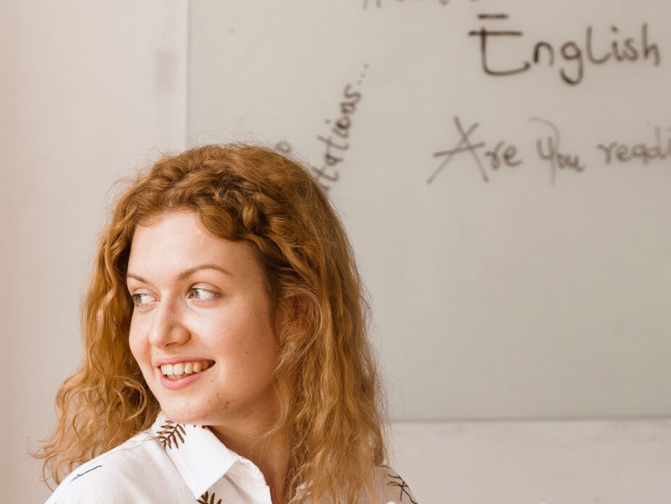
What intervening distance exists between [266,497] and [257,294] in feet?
0.61

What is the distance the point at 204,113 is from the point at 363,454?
928mm

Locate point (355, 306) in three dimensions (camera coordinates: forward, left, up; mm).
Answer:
(1612, -20, -53)

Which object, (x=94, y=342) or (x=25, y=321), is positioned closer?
(x=94, y=342)

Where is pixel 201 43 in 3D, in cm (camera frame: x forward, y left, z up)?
(237, 19, 29)

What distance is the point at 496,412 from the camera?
2504 millimetres

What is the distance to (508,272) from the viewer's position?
2.52 m

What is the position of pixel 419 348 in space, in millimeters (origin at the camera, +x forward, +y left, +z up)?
(2472, -126, -146)

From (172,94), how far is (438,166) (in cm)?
42

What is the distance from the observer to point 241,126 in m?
2.39

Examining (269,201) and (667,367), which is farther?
(667,367)

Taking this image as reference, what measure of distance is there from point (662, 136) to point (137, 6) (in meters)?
0.84

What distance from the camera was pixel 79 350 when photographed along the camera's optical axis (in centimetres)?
231

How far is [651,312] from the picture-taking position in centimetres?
258

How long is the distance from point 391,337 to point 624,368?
390 millimetres

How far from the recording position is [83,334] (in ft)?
5.72

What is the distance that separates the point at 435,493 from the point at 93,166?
704 mm

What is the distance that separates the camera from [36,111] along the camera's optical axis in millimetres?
2324

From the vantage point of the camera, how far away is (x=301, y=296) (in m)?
1.56

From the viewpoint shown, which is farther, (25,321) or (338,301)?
(25,321)

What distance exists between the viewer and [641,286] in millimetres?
2580
